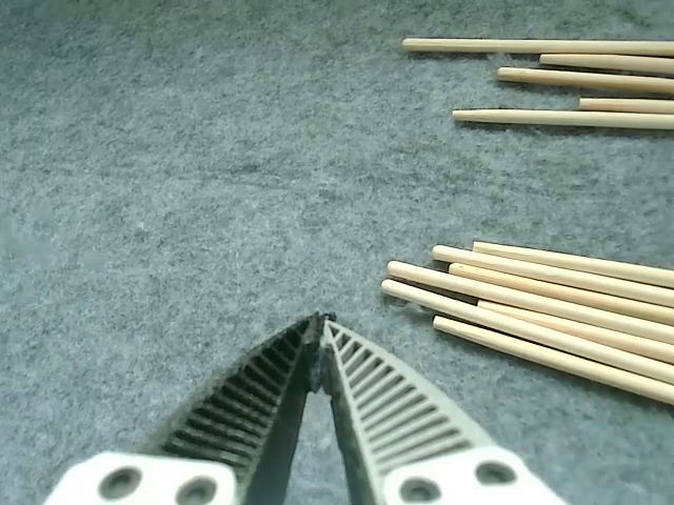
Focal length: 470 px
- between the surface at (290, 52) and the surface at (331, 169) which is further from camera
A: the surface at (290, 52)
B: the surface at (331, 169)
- A
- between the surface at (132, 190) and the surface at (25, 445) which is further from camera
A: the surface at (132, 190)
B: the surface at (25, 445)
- A
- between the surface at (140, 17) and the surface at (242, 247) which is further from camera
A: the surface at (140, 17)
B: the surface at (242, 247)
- A
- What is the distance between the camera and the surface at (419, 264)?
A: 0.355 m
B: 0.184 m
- B
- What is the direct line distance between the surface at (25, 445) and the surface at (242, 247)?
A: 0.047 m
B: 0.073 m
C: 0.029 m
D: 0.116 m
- D
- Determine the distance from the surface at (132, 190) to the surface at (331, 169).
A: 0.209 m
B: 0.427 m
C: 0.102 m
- C
